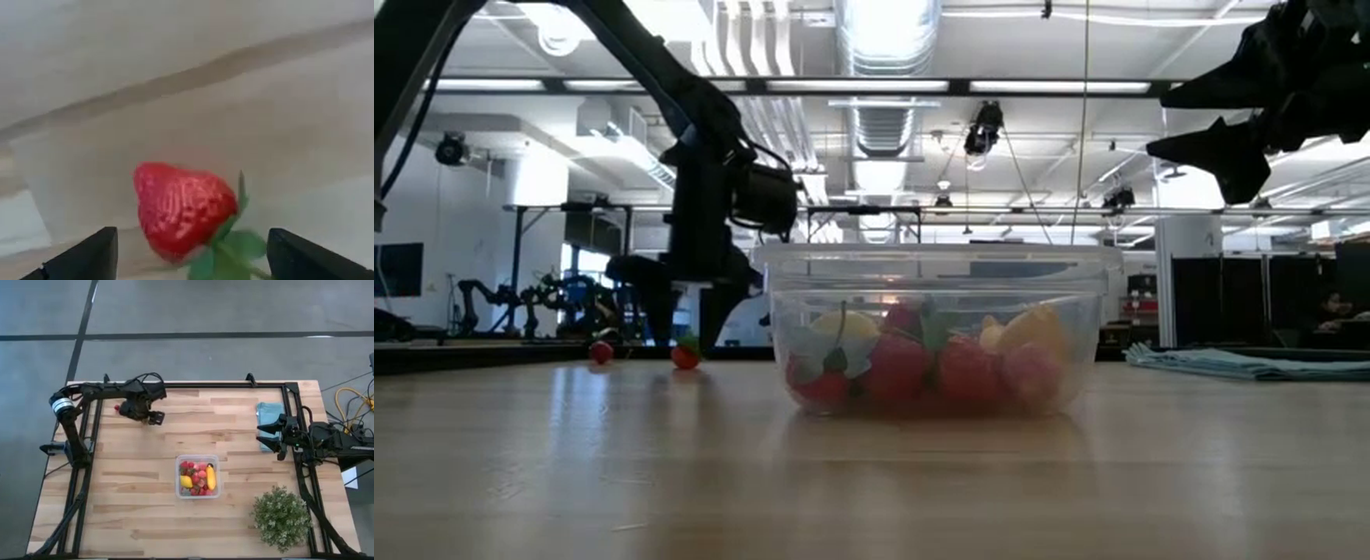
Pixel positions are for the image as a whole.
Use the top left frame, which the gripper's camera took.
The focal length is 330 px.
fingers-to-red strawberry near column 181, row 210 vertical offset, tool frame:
Up: 1 cm.
